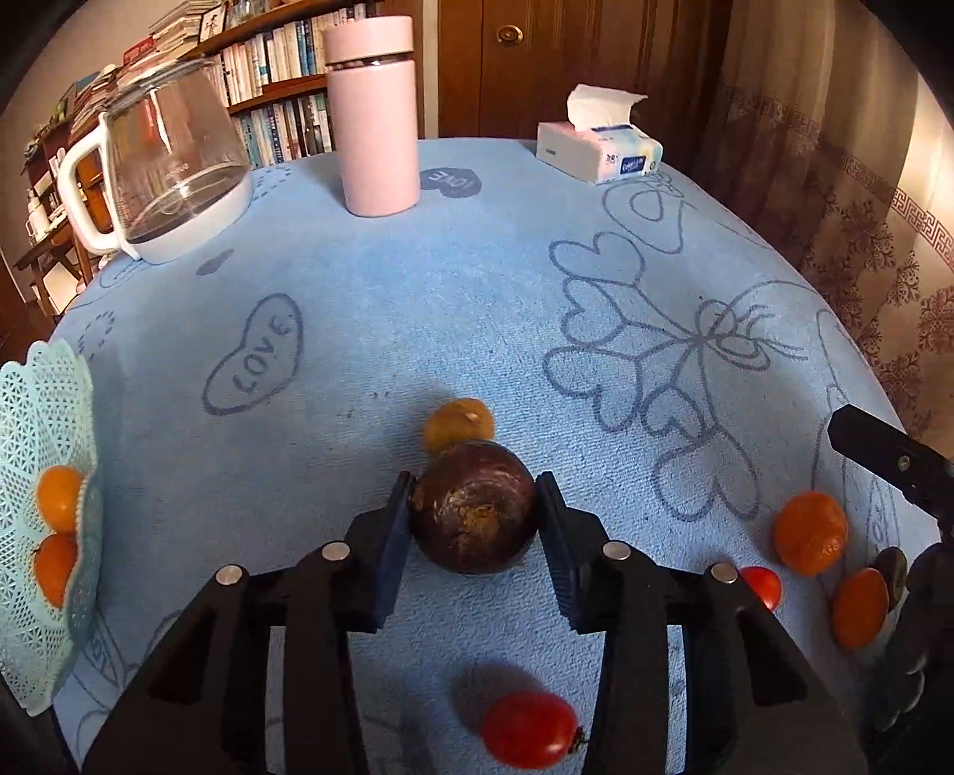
If the dark brown round fruit located at (471, 501) and the pink flask swapped places, would the dark brown round fruit located at (471, 501) look smaller to the camera afterward?
Yes
If this photo were printed and then turned round through a full circle, which side would the blue table cloth located at (644, 351) be on, left or right?
Right
With the least rotation, the arm should get the blue table cloth located at (644, 351) off the edge of the image. Should the camera yaw left or right?
Left
